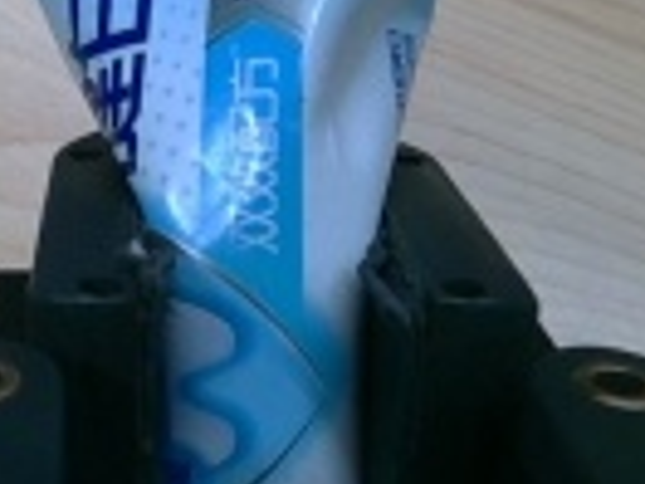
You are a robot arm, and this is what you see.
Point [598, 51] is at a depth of 25.1 cm.
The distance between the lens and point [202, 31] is 8.3 cm.
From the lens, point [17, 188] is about 22.4 cm away.
